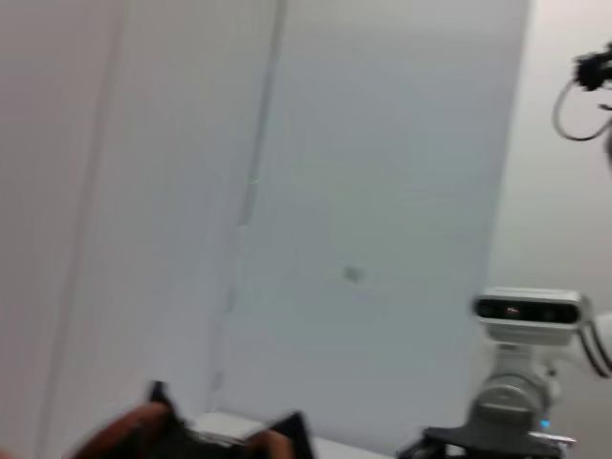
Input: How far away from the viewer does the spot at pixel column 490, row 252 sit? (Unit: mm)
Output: 898 mm
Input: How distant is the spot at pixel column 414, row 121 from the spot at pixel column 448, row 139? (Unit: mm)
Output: 60 mm
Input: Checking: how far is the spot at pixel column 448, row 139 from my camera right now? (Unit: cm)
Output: 91.5 cm
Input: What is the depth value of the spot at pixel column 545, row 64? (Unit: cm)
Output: 151.1 cm
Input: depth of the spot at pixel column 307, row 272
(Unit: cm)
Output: 97.3 cm
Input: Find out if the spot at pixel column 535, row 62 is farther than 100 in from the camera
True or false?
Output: False
